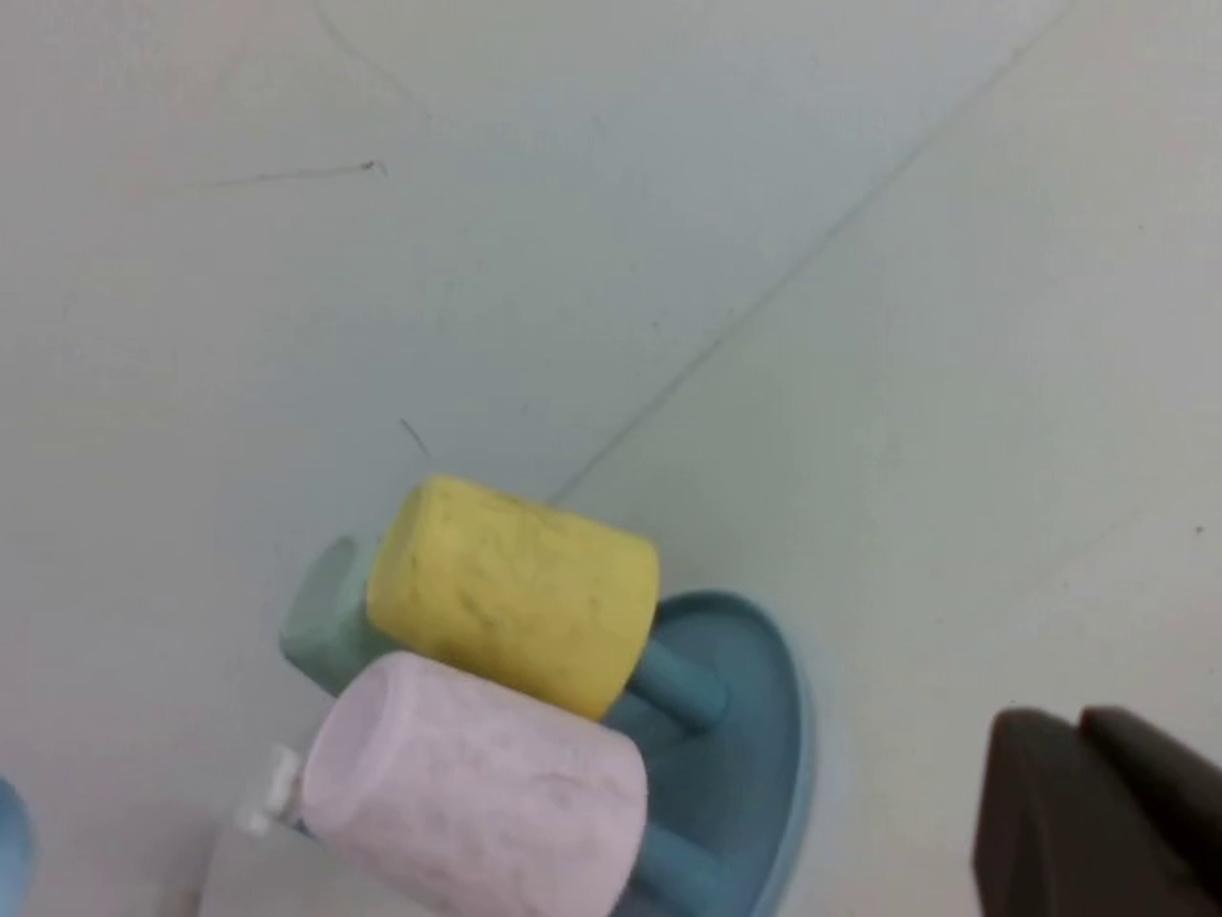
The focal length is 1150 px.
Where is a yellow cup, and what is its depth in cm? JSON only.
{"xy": [531, 597], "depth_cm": 38.1}
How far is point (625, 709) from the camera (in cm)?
47.5
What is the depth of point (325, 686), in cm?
42.3
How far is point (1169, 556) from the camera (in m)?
0.329
